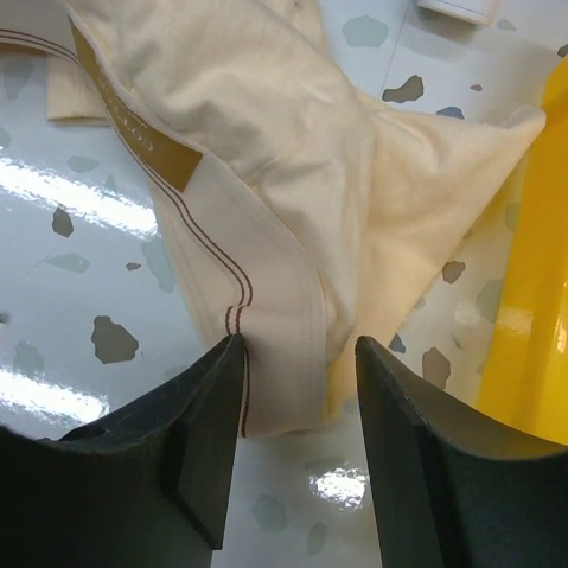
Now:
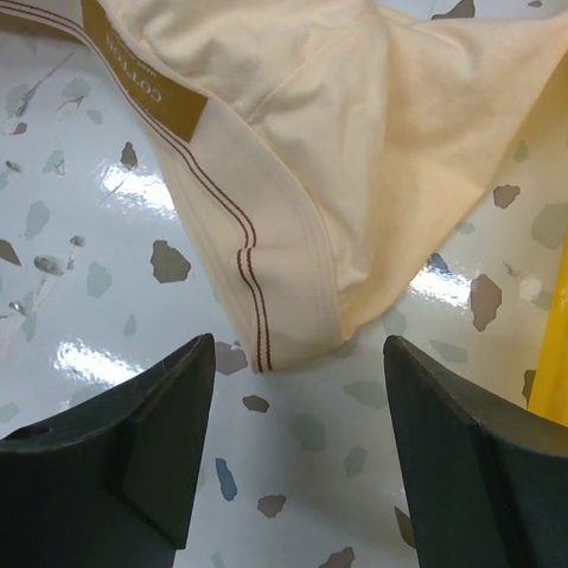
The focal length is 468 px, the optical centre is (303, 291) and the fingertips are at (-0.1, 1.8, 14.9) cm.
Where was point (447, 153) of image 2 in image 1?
[407, 234]
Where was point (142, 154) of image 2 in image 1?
[81, 219]
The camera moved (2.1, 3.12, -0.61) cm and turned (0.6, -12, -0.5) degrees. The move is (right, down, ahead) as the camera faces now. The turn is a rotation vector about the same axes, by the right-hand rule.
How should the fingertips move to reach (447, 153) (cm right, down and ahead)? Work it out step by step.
In image 1: (407, 234)
Lens distortion: small
Corrected for the turn = (407, 234) rotated by (-0.6, 12, 0.5) degrees = (517, 236)
Shift in y = 236 - 153 = 83 px
Pixels from centre = 236 - 291 = -55 px
Depth = (focal length × move down - pixels from centre × move ahead) / shift = (468 × 3.12 - (-55) × (-0.61)) / 83 = (1460.16 - 33.55) / 83 = 1426.61 / 83 = 17.2 cm
Right of the camera = (x - centre x) × depth / focal length = (447 - 303) × 17.2 / 468 = 5.3 cm
Down from the camera = (y - centre y) × depth / focal length = (153 - 291) × 17.2 / 468 = -5.1 cm
Offset = (right, down, depth) - fingertips = (5.3, -5.1, 17.2) - (-0.1, 1.8, 14.9) = (5.4, -6.9, 2.3) cm
Is that point where the fingertips would close? no
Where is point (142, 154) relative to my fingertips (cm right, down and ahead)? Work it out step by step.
In image 1: (81, 219)
Lens distortion: small
Corrected for the turn = (81, 219) rotated by (-0.6, 12, 0.5) degrees = (192, 228)
Shift in y = 228 - 154 = 74 px
Pixels from centre = 228 - 291 = -63 px
Depth = (focal length × move down - pixels from centre × move ahead) / shift = (468 × 3.12 - (-63) × (-0.61)) / 74 = (1460.16 - 38.43) / 74 = 1421.73 / 74 = 19.2 cm
Right of the camera = (x - centre x) × depth / focal length = (142 - 303) × 19.2 / 468 = -6.6 cm
Down from the camera = (y - centre y) × depth / focal length = (154 - 291) × 19.2 / 468 = -5.6 cm
Offset = (right, down, depth) - fingertips = (-6.6, -5.6, 19.2) - (-0.1, 1.8, 14.9) = (-6.5, -7.4, 4.3) cm
Is that point where the fingertips would close? no
